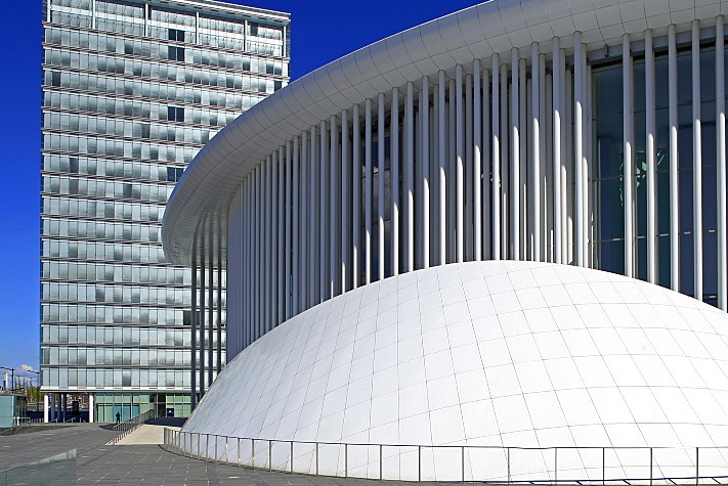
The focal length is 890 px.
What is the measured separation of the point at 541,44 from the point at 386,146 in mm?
9239

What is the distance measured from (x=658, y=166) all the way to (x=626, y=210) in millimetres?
1984

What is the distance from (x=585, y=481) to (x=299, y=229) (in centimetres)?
2719

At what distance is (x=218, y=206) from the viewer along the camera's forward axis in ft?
183

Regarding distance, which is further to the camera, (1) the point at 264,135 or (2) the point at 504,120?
(1) the point at 264,135

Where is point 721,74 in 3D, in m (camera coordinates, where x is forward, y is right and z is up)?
(28.69, 11.69, 5.53)

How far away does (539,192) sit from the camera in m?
31.6

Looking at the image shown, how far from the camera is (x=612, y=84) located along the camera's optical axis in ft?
105

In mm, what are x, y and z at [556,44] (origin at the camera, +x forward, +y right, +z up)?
(31360, 6815, 7036)

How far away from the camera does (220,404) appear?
2900cm

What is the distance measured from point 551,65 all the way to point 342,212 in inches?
449

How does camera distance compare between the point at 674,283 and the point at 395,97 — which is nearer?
the point at 674,283

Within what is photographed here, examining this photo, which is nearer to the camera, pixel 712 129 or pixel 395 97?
pixel 712 129

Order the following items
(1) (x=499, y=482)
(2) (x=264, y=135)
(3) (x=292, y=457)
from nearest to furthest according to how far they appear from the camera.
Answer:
(1) (x=499, y=482) → (3) (x=292, y=457) → (2) (x=264, y=135)

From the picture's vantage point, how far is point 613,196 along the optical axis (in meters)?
31.4

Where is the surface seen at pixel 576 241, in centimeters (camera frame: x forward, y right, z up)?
(3083, 744, 4)

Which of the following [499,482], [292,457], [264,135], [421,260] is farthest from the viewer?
[264,135]

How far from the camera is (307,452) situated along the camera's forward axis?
20753 mm

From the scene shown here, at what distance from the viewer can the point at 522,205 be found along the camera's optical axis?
1279 inches

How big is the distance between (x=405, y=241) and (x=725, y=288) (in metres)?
12.8

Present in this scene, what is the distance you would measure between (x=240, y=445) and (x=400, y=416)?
5.30 meters

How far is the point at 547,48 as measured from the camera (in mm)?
31981

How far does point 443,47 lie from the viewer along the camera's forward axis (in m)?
33.3
